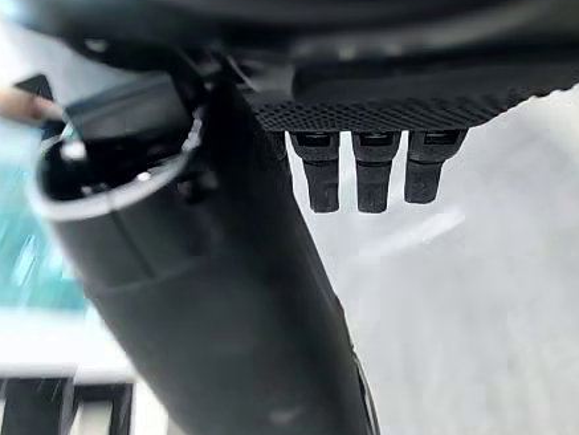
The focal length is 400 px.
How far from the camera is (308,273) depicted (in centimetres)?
6.0

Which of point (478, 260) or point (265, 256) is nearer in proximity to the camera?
point (265, 256)

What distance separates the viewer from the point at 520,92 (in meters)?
0.058

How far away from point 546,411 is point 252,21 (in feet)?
2.317

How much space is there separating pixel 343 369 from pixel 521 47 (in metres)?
0.055

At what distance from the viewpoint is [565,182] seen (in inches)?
23.87

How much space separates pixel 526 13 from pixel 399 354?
32.49 inches

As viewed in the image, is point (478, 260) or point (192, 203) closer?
point (192, 203)

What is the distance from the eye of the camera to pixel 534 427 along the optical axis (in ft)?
1.813

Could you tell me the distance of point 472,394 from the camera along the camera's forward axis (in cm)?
64.2

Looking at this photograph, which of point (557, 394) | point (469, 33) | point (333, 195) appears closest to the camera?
point (469, 33)

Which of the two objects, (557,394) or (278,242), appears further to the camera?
(557,394)

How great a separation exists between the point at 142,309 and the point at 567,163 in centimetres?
73.7

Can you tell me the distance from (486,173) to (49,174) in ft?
2.594

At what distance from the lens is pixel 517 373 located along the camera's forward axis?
0.592 meters

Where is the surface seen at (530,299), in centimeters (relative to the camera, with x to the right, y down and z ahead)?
(39.3, 13.3, 60.5)

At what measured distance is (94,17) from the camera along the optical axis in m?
0.049

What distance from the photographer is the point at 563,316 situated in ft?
1.831

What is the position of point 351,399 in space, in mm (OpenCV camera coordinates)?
(11, 32, 69)

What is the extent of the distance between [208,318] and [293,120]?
0.154ft

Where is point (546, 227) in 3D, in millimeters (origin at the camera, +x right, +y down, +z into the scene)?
(423, 15, 613)

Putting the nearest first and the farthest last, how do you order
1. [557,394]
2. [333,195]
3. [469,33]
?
1. [469,33]
2. [333,195]
3. [557,394]

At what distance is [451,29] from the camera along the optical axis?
4.7 cm
